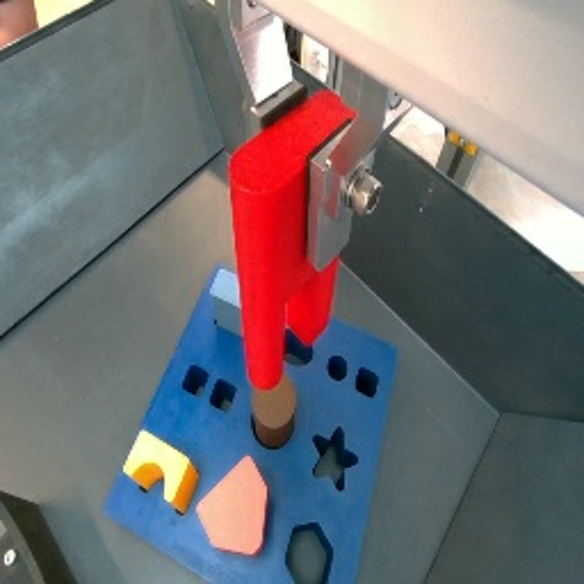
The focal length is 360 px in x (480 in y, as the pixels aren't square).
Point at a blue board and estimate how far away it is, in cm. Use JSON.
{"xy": [345, 386], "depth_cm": 37.9}
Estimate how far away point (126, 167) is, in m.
0.508
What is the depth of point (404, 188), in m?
0.405
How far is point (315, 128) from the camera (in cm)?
12.7
